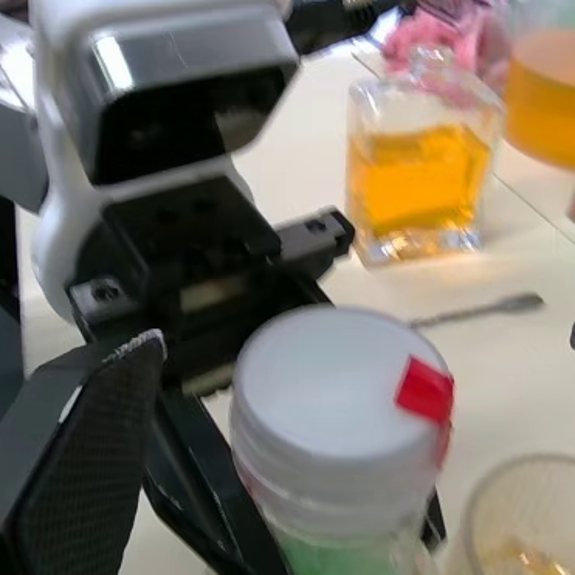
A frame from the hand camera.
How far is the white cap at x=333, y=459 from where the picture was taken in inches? 3.8 inches
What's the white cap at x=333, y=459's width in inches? 1.4 inches
